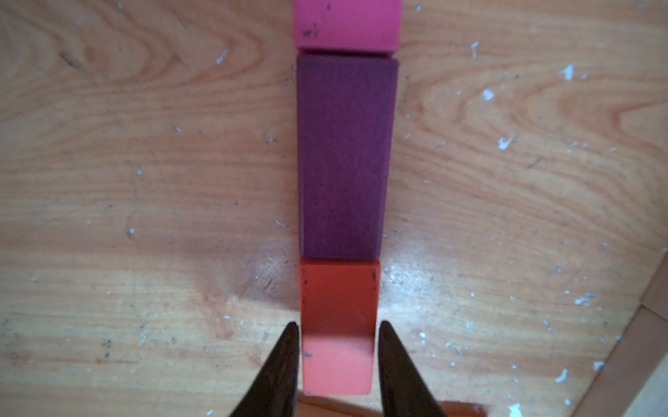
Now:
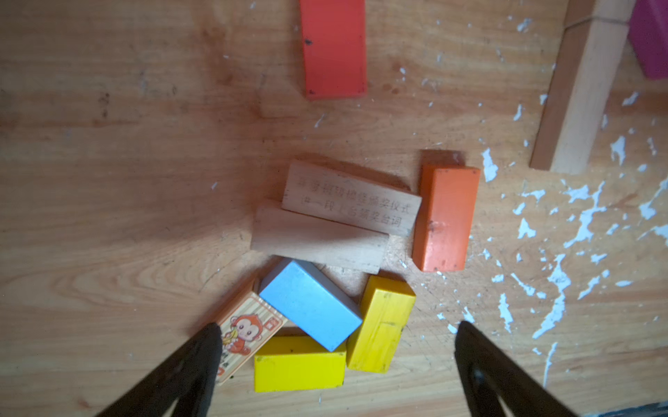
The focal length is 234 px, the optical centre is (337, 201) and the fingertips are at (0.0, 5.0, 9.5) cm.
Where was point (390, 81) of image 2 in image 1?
[407, 343]
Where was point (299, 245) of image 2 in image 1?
out of view
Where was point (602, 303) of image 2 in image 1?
out of view
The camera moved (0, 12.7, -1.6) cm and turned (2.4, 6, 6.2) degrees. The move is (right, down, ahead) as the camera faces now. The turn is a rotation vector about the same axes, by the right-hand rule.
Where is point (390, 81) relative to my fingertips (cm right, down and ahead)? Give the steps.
In image 1: (407, 343)
Lens distortion: small
With the camera's turn undone = (407, 343) rotated by (-2.4, -6, -6.2) degrees = (398, 345)
Shift in y = 345 - 81 = 264 px
Pixels from centre = 345 - 201 = 144 px
Depth = (focal length · move down - pixels from centre · move ahead) / shift = (234 · 12.7 - 144 · (-1.6)) / 264 = (2971.8 - (-230.4)) / 264 = 3202.2 / 264 = 12.1 cm
Right of the camera ≈ 2.7 cm
Down from the camera ≈ -5.8 cm
From the fingertips = (right, down, depth) - fingertips = (2.7, -5.8, 12.1) - (0.0, 5.0, 9.5) = (2.7, -10.8, 2.6) cm
Between the fingers? no
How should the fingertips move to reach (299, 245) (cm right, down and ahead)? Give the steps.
In image 1: out of view, so can't triangulate
Depth ≈ 13.0 cm
Right of the camera = (x - centre x) · depth / focal length = (299 - 337) · 13.0 / 234 = -2.1 cm
Down from the camera = (y - centre y) · depth / focal length = (245 - 201) · 13.0 / 234 = 2.4 cm
From the fingertips = (right, down, depth) - fingertips = (-2.1, 2.4, 13.0) - (0.0, 5.0, 9.5) = (-2.1, -2.6, 3.5) cm
Between the fingers? no
